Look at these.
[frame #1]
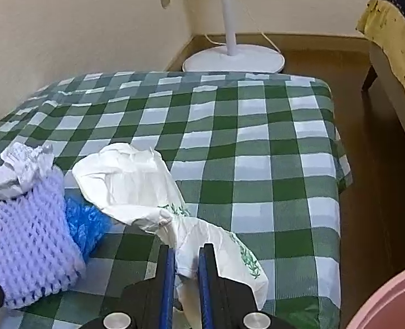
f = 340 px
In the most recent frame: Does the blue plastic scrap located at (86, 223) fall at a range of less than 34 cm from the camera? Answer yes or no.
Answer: Yes.
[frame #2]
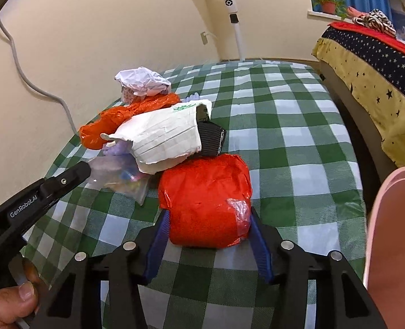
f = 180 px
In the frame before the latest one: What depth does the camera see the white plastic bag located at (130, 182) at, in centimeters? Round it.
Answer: 15 cm.
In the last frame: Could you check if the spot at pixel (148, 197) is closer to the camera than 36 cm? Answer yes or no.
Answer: Yes.
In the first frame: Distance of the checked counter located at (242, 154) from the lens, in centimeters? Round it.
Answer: 33 cm.
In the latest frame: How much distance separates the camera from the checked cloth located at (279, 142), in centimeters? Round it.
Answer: 17 cm.
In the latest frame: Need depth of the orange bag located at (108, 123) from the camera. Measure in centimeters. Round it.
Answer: 17 cm.
